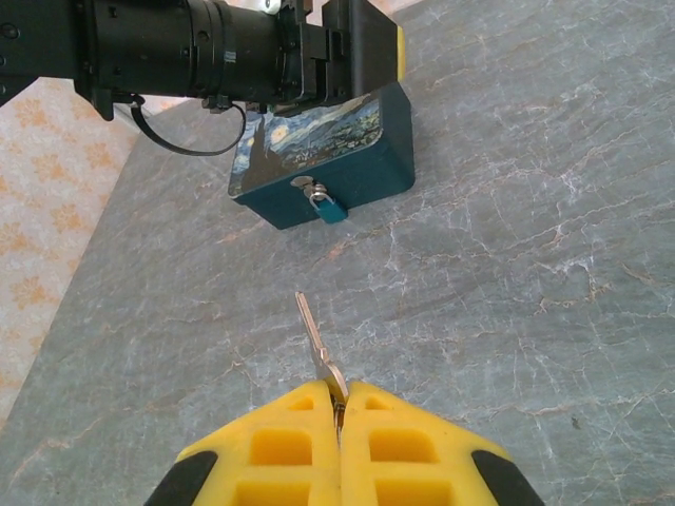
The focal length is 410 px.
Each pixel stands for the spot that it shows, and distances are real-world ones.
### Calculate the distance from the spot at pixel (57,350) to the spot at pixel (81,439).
188 mm.

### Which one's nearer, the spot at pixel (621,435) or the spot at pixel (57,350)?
The spot at pixel (621,435).

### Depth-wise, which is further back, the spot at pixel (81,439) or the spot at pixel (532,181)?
The spot at pixel (81,439).

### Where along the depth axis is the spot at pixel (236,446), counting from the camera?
66 mm.

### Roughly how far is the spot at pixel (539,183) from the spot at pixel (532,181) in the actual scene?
6 mm.

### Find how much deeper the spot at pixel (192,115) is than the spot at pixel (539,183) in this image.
398 mm.

